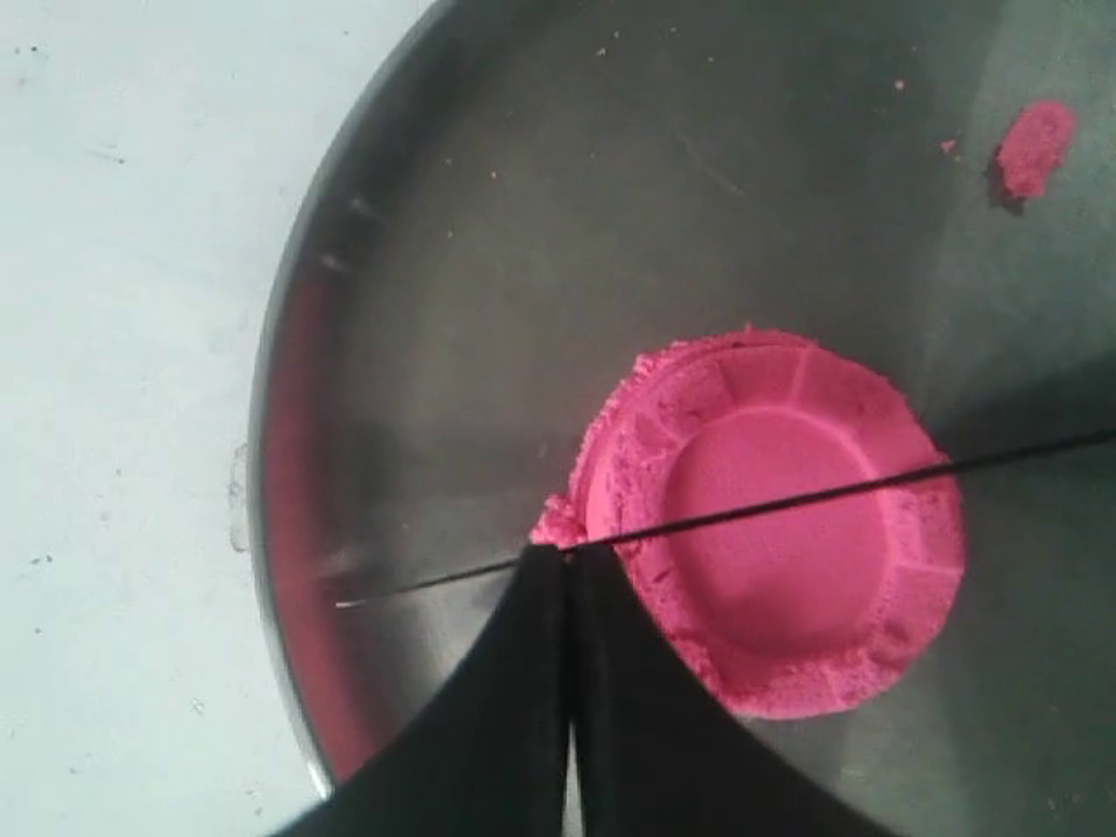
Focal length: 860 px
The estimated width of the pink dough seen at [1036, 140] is 1.2 cm.
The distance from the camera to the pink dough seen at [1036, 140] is 18.1 cm.
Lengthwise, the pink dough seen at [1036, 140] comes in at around 2.2 cm.
